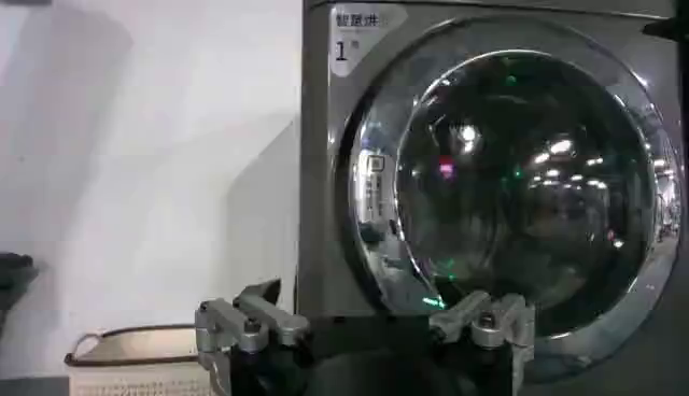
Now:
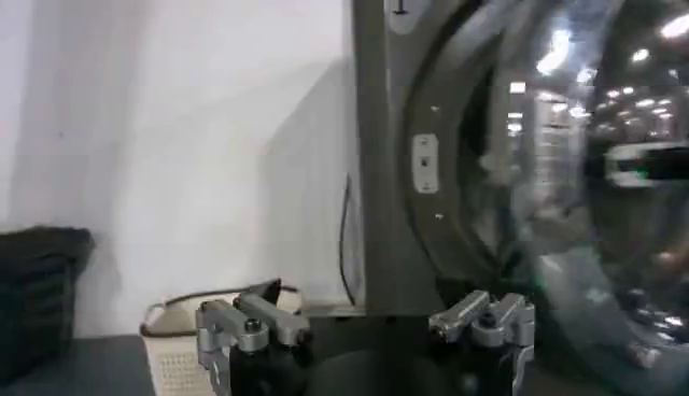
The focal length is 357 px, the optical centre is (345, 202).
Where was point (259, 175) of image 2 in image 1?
[221, 212]
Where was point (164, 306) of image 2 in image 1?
[99, 337]
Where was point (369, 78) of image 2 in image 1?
[312, 112]
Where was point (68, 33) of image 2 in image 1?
[47, 64]
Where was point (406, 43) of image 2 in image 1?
[345, 84]
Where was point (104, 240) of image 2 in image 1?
[47, 269]
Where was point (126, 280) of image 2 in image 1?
[64, 313]
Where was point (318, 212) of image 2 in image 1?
[276, 252]
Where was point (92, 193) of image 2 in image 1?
[42, 219]
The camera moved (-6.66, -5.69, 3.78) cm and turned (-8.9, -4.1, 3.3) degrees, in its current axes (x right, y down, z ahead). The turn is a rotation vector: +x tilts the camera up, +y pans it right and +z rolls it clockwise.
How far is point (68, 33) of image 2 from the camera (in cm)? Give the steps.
Same point in image 1: (47, 64)
Lens distortion: small
Corrected for the turn = (47, 64) rotated by (8.9, 4.1, -3.3) degrees = (60, 24)
Shift in y = 24 − 33 = -9 px, too small to triangulate
Estimated depth ≈ 150.5 cm
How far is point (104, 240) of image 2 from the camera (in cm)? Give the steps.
Same point in image 1: (47, 269)
Lens distortion: small
Corrected for the turn = (47, 269) rotated by (8.9, 4.1, -3.3) degrees = (96, 226)
Shift in y = 226 − 240 = -14 px
Pixels from centre = 226 − 202 = 24 px
Depth = (focal length × move down − pixels from centre × move ahead) / shift = (357 × (-5.69) − 24 × 3.78) / (-14) = (-2031.33 − 90.72) / (-14) = -2122.05 / (-14) = 151.6 cm
